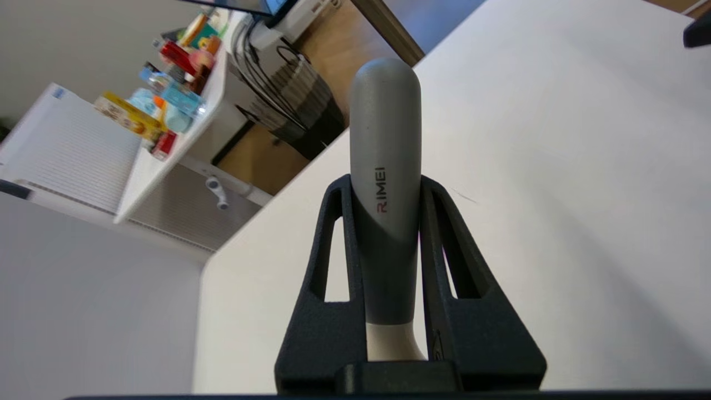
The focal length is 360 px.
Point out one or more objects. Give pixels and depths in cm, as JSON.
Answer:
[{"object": "peeler", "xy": [384, 166], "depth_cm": 10.9}]

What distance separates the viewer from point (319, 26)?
3.167 metres

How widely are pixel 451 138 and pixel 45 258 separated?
50.8 cm

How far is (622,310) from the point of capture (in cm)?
20.9

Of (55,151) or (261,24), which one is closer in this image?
(261,24)

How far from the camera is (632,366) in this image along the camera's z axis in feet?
0.642

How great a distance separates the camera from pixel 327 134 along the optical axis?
2063 millimetres

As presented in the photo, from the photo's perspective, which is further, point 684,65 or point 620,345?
point 684,65

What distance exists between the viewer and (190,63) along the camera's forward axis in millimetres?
1383

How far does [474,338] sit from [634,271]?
20.3 centimetres

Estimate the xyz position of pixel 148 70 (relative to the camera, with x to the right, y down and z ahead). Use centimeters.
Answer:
(-66.1, -41.9, 110.5)

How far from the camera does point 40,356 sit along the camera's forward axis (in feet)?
1.240

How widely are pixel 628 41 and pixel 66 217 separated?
0.672 meters

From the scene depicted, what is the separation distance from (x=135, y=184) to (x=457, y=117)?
133.3 centimetres

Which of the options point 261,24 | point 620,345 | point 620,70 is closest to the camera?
point 620,345

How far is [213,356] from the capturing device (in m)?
0.474

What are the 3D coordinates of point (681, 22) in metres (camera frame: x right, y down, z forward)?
(0.232, -0.132, 0.259)

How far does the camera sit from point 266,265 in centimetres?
48.4
